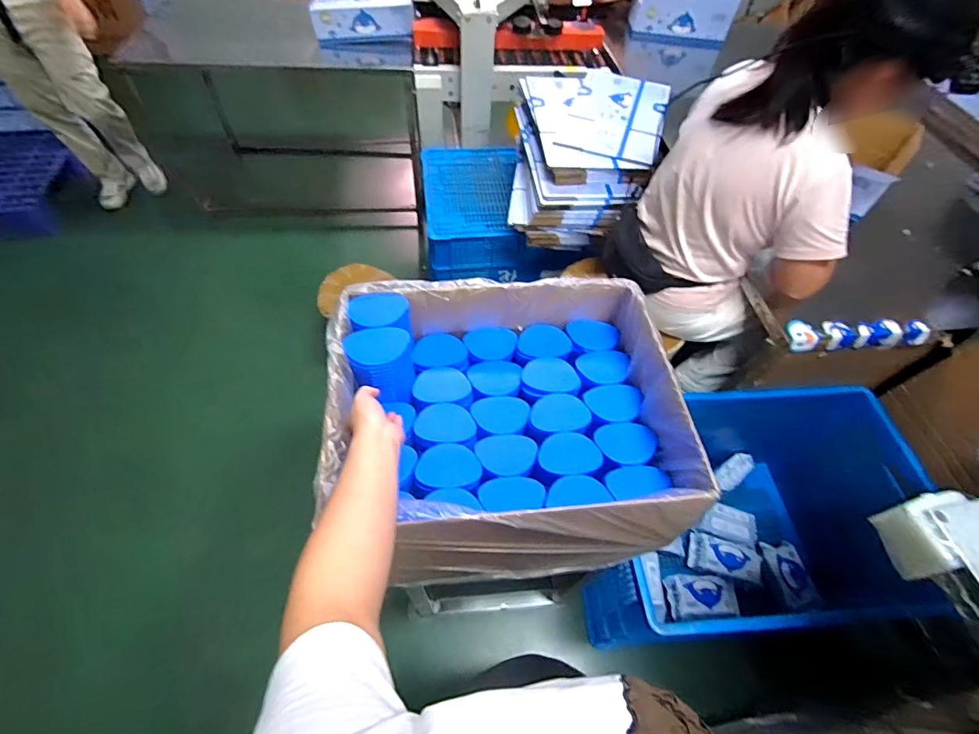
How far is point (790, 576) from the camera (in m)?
1.305
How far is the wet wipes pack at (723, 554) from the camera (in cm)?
137.2
